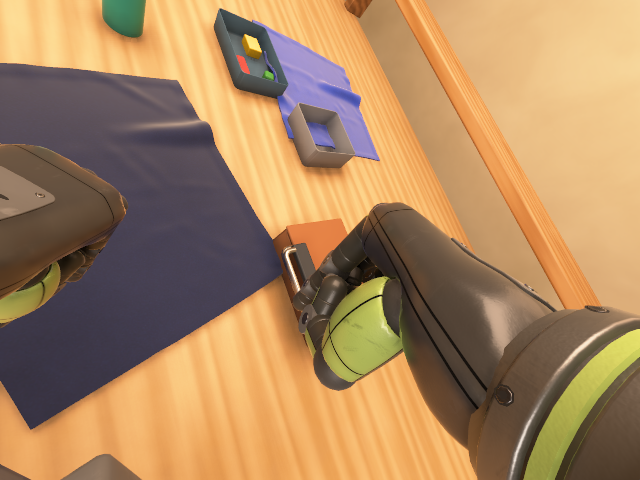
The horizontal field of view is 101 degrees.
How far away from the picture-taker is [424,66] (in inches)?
66.88

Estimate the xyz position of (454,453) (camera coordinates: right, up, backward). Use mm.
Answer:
(277, -439, -546)

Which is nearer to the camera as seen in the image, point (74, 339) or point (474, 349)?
point (474, 349)

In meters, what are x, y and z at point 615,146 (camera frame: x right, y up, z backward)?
(1.295, 0.410, -1.163)

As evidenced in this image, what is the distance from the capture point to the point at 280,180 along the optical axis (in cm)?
55.1

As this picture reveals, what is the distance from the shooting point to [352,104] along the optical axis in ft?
2.81

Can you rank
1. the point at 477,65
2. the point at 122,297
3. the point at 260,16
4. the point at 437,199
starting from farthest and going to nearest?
the point at 477,65, the point at 437,199, the point at 260,16, the point at 122,297

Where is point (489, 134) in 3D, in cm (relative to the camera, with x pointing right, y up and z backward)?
(54.2, 33.7, -84.8)

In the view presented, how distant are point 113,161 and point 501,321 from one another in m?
0.47

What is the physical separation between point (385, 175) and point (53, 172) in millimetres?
775

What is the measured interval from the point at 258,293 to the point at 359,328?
1.160ft

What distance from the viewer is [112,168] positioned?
0.37 metres

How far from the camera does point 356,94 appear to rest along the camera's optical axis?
85.3 centimetres

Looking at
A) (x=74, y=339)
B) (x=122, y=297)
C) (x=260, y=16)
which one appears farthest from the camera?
(x=260, y=16)

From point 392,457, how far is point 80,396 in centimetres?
46.7

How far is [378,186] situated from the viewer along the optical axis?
76.7 cm

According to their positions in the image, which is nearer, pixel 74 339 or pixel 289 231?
pixel 74 339

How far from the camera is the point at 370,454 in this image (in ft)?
1.43

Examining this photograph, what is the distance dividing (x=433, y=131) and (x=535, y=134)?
0.54 metres

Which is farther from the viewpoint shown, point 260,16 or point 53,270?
point 260,16

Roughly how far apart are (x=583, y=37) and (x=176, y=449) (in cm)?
196.8

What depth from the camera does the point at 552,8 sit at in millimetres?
1241

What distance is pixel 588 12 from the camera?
116.3cm
